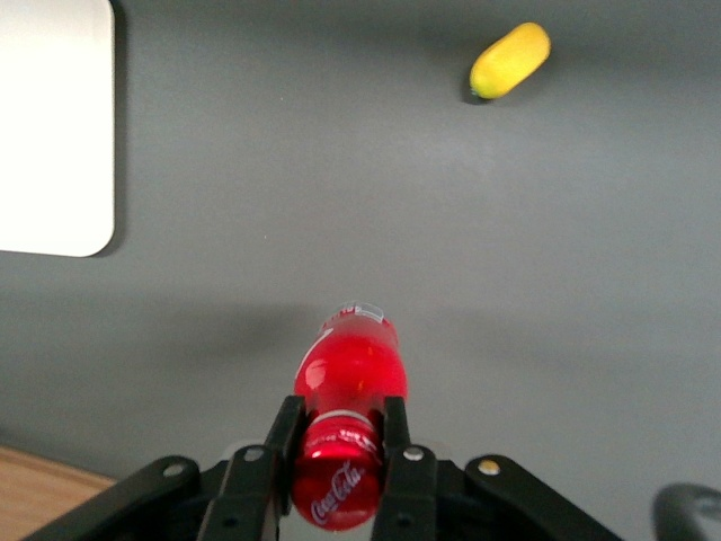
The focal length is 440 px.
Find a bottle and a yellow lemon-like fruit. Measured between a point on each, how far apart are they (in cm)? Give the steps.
Bottle: at (352, 369), depth ~ 16.4 cm
Yellow lemon-like fruit: at (516, 55), depth ~ 40.7 cm
Offset in the image plane ~ 28.2 cm
Depth offset = 40.7 - 16.4 = 24.3 cm
Distance = sqrt(offset in the image plane**2 + depth offset**2) = sqrt(28.2**2 + 24.3**2) = 37.2 cm
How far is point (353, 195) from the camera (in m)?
0.464
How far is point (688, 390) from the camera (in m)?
0.544
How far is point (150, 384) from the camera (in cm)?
48.3
